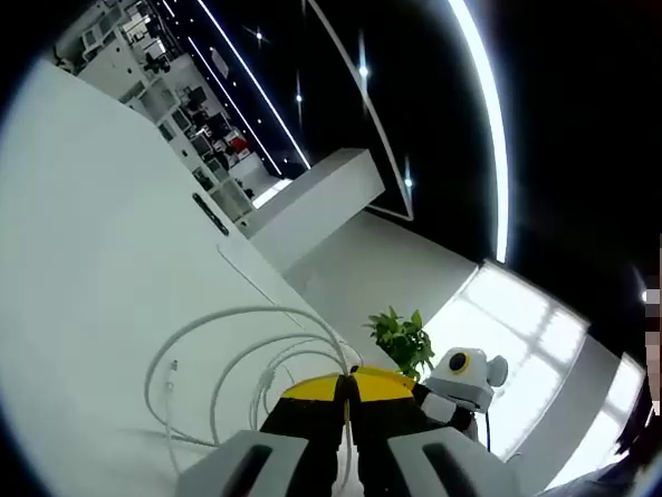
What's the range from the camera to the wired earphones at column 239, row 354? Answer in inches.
7.1in
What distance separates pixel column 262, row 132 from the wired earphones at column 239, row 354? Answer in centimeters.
578.5cm
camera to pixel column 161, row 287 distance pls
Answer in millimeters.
152mm
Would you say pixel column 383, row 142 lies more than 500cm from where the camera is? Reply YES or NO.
NO
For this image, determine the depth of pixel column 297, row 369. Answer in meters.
0.294m
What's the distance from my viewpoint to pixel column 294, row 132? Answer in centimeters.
433.6cm
